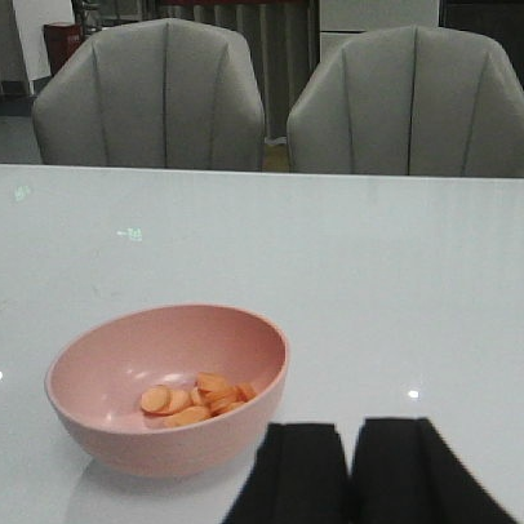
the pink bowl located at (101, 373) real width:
12.5 cm
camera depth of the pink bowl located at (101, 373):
39.4 cm
